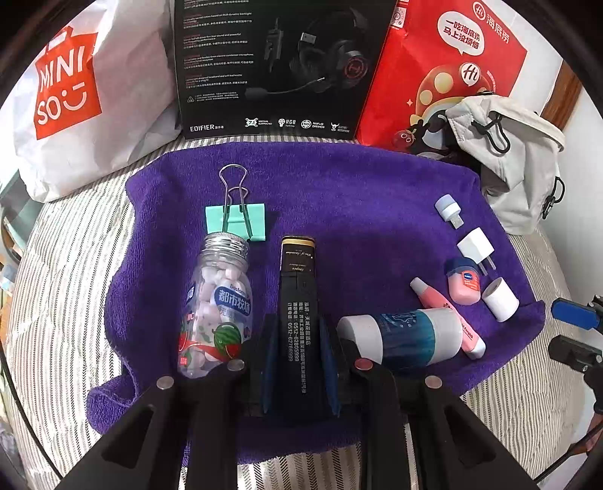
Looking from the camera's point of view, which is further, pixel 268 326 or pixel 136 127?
pixel 136 127

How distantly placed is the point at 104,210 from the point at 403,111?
34.0 cm

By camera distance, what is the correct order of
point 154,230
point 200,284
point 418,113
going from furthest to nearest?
point 418,113
point 154,230
point 200,284

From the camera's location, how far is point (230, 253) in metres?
0.123

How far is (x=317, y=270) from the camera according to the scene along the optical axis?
0.516 ft

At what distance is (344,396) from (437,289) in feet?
0.456

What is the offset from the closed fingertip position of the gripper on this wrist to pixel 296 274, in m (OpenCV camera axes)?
(-0.001, -0.027, 0.007)

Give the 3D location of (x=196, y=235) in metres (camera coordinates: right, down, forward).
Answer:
(-0.073, -0.019, 0.154)

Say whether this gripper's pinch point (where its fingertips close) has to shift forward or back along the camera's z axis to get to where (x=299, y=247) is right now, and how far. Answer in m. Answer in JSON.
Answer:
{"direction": "forward", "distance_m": 0.022}

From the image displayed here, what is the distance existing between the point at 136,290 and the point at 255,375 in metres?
0.082

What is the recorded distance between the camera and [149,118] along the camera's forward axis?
0.166m

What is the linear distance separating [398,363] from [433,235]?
0.139 meters

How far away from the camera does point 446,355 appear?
0.356 feet

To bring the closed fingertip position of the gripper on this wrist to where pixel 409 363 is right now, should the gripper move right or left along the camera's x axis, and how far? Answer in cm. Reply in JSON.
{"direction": "right", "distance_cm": 6.0}

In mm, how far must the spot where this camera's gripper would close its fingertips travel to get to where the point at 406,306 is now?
82

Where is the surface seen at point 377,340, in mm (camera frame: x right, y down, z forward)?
(38, 38, 103)

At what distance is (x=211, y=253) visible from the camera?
11.9 cm

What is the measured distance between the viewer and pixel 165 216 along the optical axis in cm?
14.0

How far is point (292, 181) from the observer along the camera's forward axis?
0.189m

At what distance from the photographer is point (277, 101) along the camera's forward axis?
0.205m

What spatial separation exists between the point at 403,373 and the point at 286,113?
26.4cm

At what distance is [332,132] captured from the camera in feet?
0.822

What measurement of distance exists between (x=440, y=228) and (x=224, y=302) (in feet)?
0.678

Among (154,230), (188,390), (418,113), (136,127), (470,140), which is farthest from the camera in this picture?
(418,113)

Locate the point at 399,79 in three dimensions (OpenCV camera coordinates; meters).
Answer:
(0.110, -0.198, 0.175)

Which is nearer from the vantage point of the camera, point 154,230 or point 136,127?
point 154,230

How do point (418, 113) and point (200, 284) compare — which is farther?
point (418, 113)
